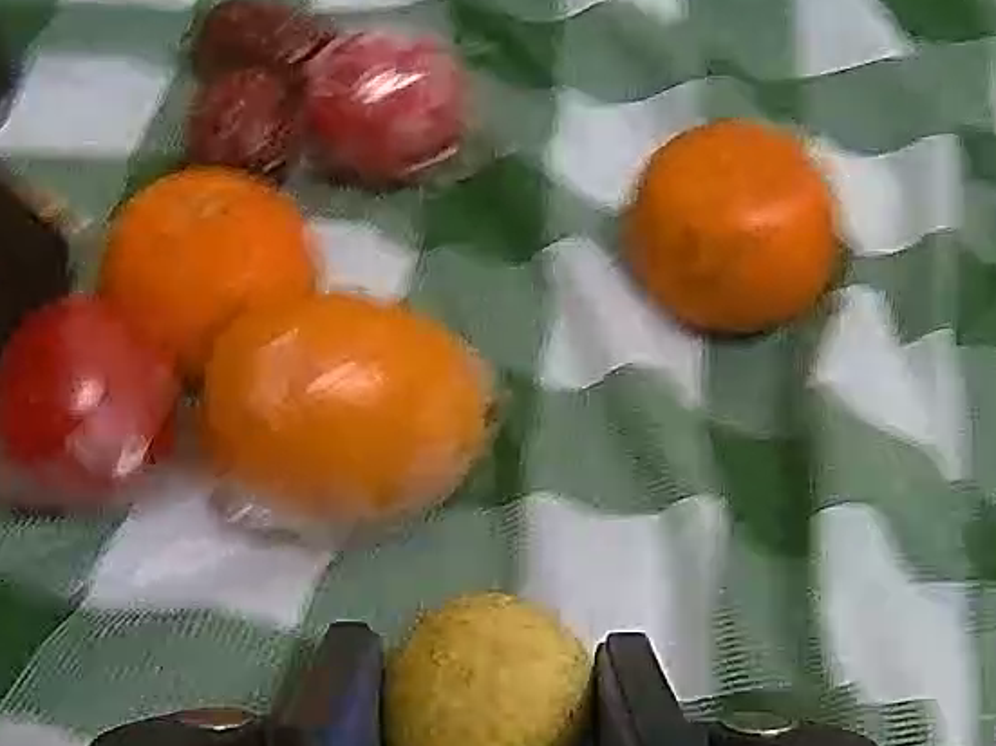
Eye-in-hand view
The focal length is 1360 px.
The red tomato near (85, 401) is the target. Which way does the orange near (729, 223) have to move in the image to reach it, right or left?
left
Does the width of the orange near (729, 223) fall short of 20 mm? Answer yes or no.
no
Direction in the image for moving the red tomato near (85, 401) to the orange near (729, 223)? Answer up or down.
up
